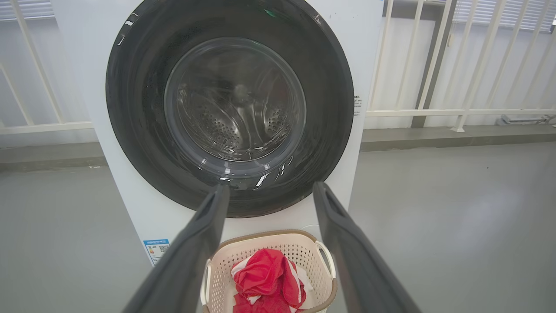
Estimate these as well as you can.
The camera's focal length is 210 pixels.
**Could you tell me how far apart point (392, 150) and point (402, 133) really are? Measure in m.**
0.23 m.

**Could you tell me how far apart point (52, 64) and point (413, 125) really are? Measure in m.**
2.47 m.

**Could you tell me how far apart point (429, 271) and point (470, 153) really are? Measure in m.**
1.22 m.

